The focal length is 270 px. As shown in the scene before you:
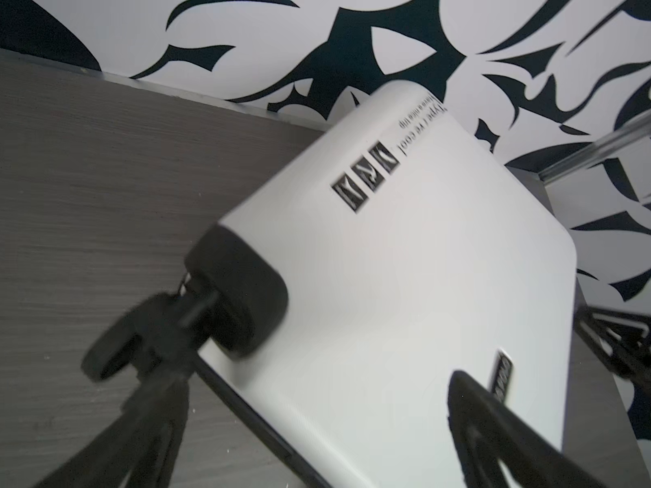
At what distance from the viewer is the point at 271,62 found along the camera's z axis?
1.412 feet

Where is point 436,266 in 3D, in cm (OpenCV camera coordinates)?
(8.9, 1.7, 22.5)

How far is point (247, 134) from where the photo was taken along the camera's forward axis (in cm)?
46.2

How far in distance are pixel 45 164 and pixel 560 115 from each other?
0.92m

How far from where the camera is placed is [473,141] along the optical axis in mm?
312

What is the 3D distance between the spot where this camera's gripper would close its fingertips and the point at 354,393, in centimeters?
8.0

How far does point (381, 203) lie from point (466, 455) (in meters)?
0.16

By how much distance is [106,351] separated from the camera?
5.47 inches

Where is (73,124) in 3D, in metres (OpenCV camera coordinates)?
(-0.354, -0.158, 0.361)

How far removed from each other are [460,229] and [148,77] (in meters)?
0.51

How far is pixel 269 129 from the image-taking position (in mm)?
483

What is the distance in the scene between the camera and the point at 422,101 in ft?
0.96

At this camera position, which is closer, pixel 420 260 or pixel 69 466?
pixel 69 466

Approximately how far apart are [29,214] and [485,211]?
516 mm

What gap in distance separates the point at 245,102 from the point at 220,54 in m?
0.09

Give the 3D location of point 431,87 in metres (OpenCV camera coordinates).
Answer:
(0.197, -0.273, 0.510)

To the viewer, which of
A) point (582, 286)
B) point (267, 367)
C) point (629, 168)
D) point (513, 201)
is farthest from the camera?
point (582, 286)

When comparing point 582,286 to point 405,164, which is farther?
point 582,286

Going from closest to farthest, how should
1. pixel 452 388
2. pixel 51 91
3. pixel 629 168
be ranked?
1. pixel 452 388
2. pixel 51 91
3. pixel 629 168

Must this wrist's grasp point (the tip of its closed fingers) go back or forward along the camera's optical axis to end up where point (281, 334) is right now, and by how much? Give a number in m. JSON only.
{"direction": "forward", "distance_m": 0.064}

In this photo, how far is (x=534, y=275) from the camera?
0.28 meters

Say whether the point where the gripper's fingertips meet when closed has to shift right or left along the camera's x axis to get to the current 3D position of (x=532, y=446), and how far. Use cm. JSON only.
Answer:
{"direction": "right", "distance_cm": 5.3}

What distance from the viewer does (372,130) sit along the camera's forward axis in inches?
9.73

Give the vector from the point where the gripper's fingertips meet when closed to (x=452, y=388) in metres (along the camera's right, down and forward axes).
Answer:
(0.048, -0.002, 0.000)

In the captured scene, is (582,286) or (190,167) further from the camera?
(582,286)

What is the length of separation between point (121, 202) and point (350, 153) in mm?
323

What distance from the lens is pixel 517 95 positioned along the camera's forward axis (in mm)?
545
